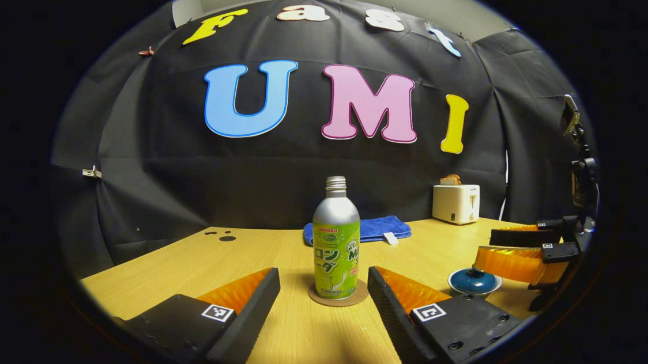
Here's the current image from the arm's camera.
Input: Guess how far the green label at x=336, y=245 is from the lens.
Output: around 19.3 centimeters
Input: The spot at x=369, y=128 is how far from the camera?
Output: around 52.5 centimeters
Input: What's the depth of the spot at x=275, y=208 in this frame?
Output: around 55.0 centimeters
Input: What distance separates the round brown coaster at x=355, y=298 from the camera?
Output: around 20.2 centimeters
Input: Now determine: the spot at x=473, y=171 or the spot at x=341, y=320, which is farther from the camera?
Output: the spot at x=473, y=171
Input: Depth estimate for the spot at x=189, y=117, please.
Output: around 42.0 centimeters
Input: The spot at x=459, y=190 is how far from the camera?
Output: around 51.8 centimeters
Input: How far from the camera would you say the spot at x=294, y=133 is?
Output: around 49.8 centimeters
